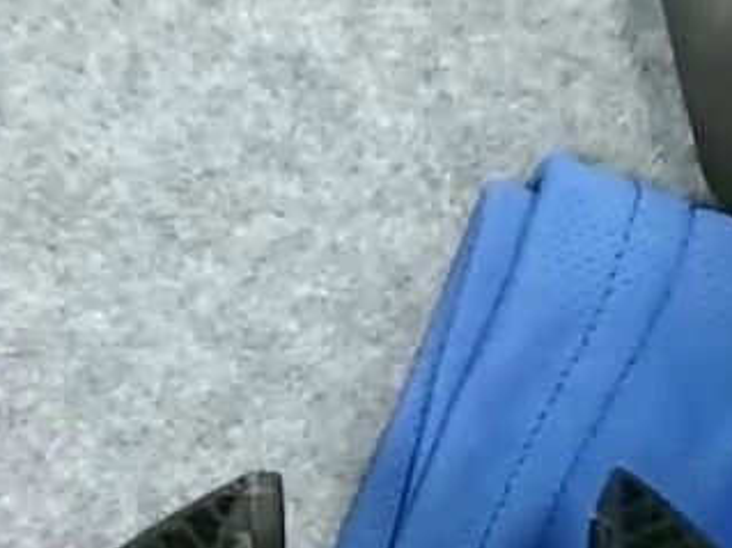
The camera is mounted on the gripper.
### Tell me the distance from the viewpoint to the surface at (x=590, y=443). Give it in m.
The surface at (x=590, y=443) is at a depth of 0.131 meters.

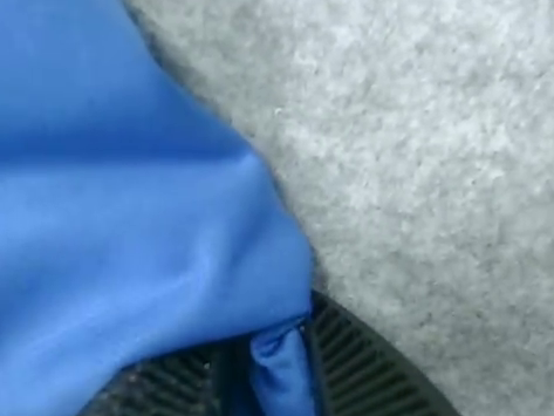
### Tell me the distance from the viewpoint to the surface at (x=320, y=116). Give it in m.
The surface at (x=320, y=116) is at a depth of 0.106 meters.

